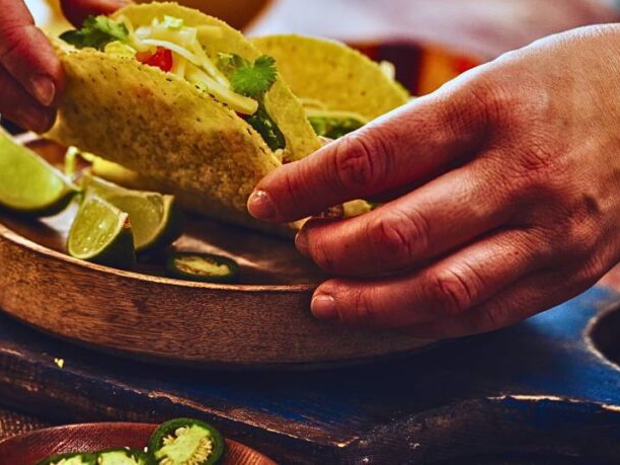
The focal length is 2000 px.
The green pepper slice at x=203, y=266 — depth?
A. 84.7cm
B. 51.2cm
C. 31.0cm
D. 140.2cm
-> A.
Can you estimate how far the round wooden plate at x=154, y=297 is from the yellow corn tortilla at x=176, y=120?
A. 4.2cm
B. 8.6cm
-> B.
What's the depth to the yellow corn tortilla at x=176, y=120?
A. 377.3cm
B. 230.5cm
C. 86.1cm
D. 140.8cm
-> C.
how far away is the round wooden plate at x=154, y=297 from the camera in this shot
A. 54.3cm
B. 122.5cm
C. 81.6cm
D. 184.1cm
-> C.
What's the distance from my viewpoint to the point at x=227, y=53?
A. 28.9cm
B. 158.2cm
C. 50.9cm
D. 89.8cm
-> D.
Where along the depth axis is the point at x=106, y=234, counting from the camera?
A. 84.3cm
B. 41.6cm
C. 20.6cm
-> A.
